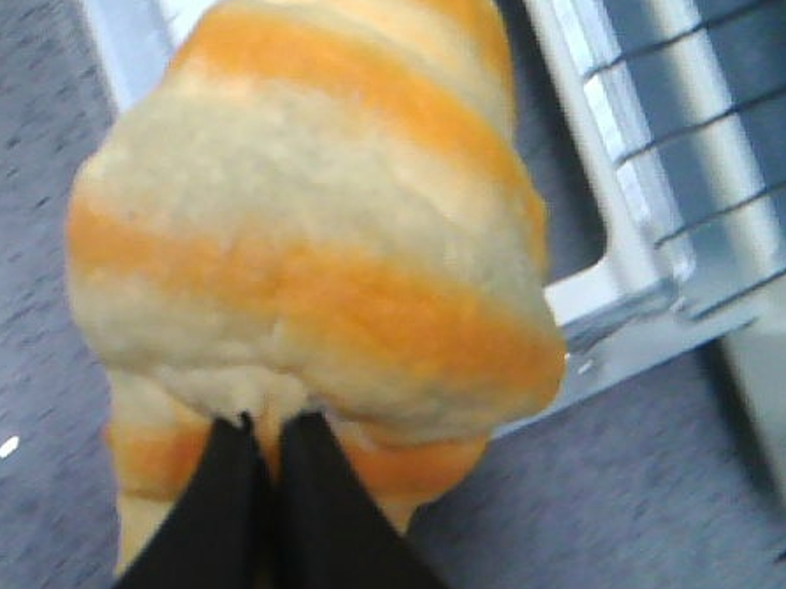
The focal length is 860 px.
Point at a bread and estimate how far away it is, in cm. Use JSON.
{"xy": [310, 197], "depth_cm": 11.5}
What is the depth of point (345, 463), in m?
0.10
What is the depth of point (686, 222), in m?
0.27
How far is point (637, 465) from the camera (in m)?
0.30
